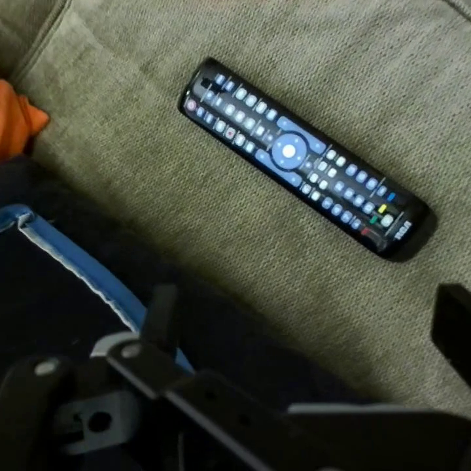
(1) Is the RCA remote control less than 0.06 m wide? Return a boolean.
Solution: true
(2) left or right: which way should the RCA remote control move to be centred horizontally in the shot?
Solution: left
